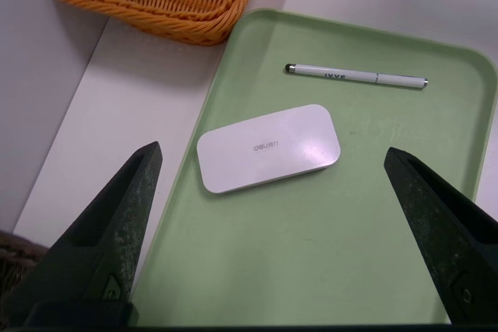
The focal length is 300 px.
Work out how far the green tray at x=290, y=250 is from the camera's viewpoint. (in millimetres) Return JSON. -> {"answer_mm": 283}
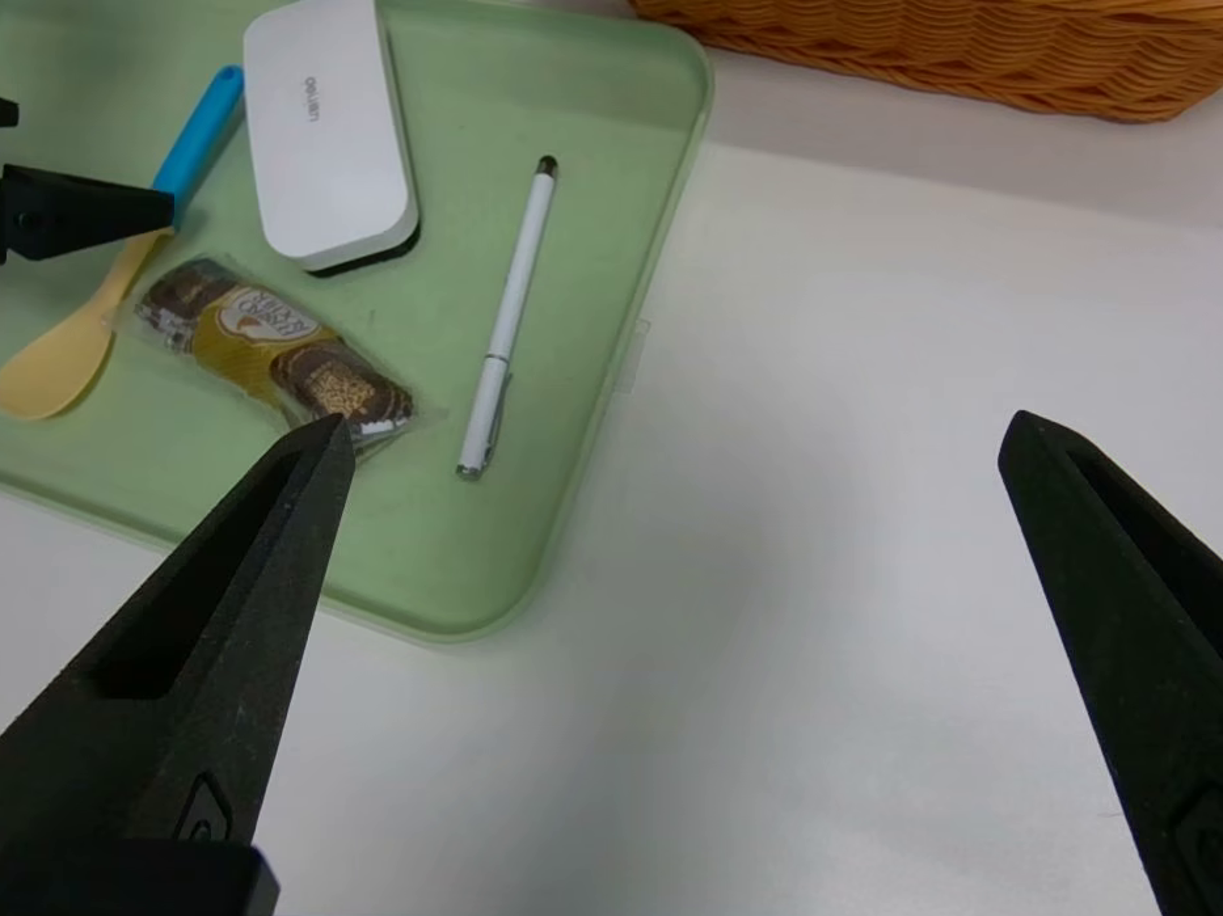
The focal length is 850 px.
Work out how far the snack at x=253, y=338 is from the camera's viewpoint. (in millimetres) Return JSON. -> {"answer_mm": 306}
